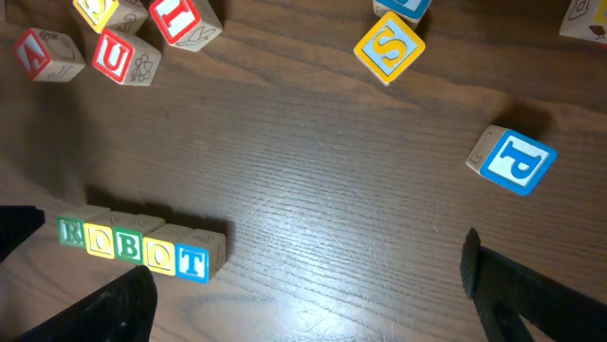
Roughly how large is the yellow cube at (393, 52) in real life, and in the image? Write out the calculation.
True span: about 2.9 cm
Edge pixels: (371, 30), (407, 66)
Span in pixels = sqrt((407 - 371)^2 + (66 - 30)^2) = 51 px
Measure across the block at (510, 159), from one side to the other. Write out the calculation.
True span: about 2.9 cm
Edge pixels: (499, 183), (523, 135)
Span in pixels = sqrt((523 - 499)^2 + (183 - 135)^2) = 54 px
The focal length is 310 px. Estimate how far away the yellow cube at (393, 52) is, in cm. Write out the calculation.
Distance = focal length * true span / span in pixels = 310 * 2.9 / 51 = 17.6 cm
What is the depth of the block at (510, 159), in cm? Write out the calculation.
Distance = focal length * true span / span in pixels = 310 * 2.9 / 54 = 16.6 cm
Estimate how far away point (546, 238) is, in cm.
20.3
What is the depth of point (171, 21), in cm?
20.0
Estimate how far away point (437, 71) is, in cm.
19.7
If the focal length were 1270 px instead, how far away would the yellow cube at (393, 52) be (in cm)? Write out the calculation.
Distance = focal length * true span / span in pixels = 1270 * 2.9 / 51 = 72.2 cm
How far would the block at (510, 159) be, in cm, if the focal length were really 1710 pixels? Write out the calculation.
Distance = focal length * true span / span in pixels = 1710 * 2.9 / 54 = 91.8 cm
